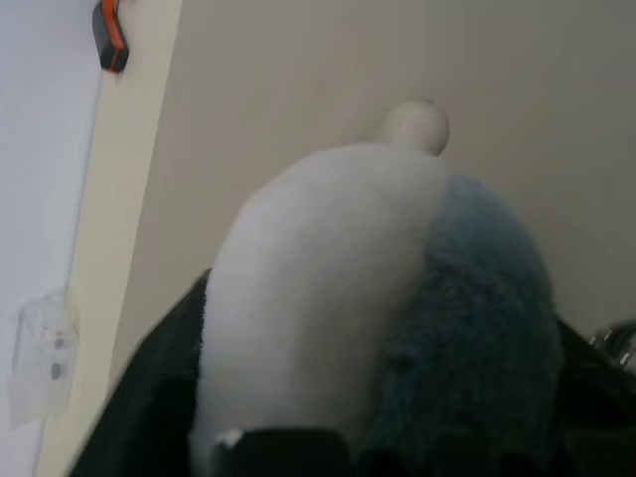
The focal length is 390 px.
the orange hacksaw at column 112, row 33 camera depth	16.6 inches
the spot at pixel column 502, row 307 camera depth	2.4 inches
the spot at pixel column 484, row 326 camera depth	2.4 inches
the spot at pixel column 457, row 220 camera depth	2.5 inches
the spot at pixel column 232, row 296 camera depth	2.4 inches
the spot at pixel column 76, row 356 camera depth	18.0 inches
